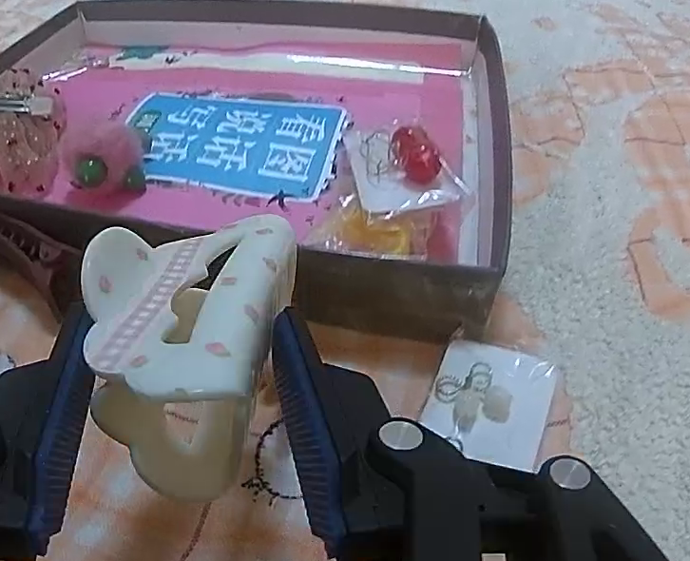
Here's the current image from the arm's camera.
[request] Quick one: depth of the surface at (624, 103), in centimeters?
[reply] 32.9 cm
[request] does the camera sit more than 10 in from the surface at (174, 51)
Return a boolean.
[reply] True
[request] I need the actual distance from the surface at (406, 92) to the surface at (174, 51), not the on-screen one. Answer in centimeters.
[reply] 16.9 cm
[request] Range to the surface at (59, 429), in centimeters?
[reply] 7.8 cm
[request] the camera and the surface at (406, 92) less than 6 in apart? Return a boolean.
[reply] False
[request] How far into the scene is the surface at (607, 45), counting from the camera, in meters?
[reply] 0.385 m
